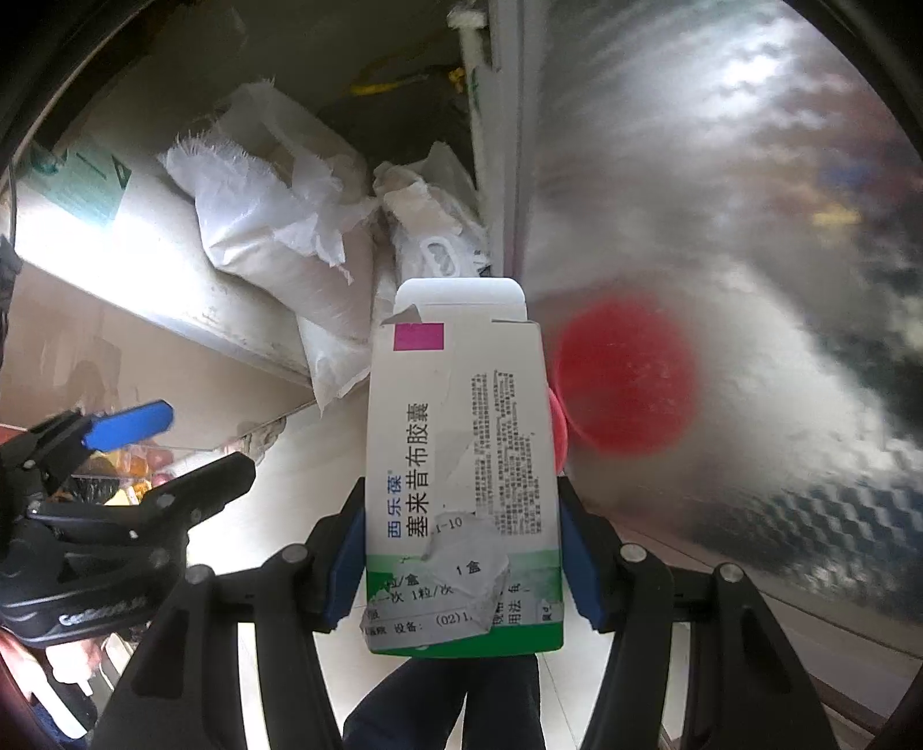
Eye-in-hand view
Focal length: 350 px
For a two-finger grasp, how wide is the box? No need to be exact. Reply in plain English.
Close to 5 cm.
